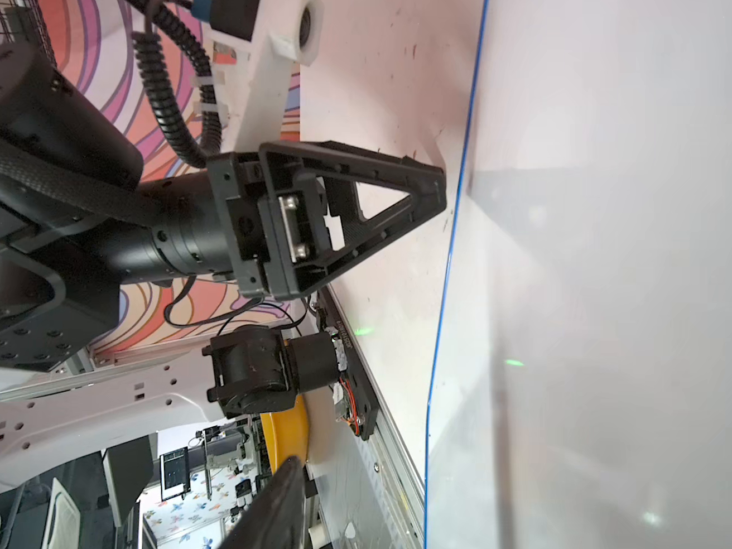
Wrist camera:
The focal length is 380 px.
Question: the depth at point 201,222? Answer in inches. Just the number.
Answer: 8.4

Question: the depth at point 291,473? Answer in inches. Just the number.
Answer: 3.5

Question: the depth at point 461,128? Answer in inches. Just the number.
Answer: 8.3

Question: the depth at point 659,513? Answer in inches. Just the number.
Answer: 5.4

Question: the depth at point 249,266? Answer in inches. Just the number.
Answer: 7.6

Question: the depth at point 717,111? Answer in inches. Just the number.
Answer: 3.9

